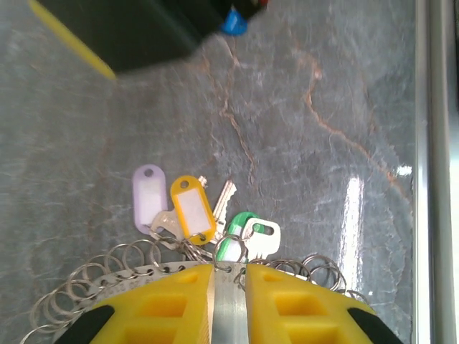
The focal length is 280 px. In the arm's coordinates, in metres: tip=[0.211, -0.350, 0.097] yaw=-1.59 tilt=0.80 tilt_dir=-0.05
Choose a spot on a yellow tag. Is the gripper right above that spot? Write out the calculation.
Yellow tag: pixel (191, 212)
Where the gripper would land: (228, 276)
Gap right in the image: about -0.024 m
Gap up in the image: about 0.041 m
Image right, in the arm's axes = (cos(yaw), sin(yaw)) = (cos(-1.59), sin(-1.59)) = (-0.019, -1.000)
Image up, in the arm's axes = (-sin(yaw), cos(yaw)) = (1.000, -0.019)
Move = gap right * image right + gap up * image up = -0.024 * (-0.019, -1.000) + 0.041 * (1.000, -0.019) = (0.041, 0.023) m
Target = tip + move = (0.211, -0.350) + (0.041, 0.023) = (0.252, -0.327) m
Length of the move = sqrt(0.041^2 + 0.023^2) = 0.047 m
Lined up (within 0.02 m)? 0.047 >= 0.02, so no
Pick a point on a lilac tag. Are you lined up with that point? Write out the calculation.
Lilac tag: pixel (148, 190)
Where the gripper would land: (228, 276)
Gap right in the image: about -0.054 m
Gap up in the image: about 0.057 m
Image right, in the arm's axes = (cos(yaw), sin(yaw)) = (cos(-1.59), sin(-1.59)) = (-0.019, -1.000)
Image up, in the arm's axes = (-sin(yaw), cos(yaw)) = (1.000, -0.019)
Move = gap right * image right + gap up * image up = -0.054 * (-0.019, -1.000) + 0.057 * (1.000, -0.019) = (0.058, 0.053) m
Target = tip + move = (0.211, -0.350) + (0.058, 0.053) = (0.269, -0.297) m
Length of the move = sqrt(0.058^2 + 0.053^2) = 0.079 m
Lined up (within 0.02 m)? 0.079 >= 0.02, so no
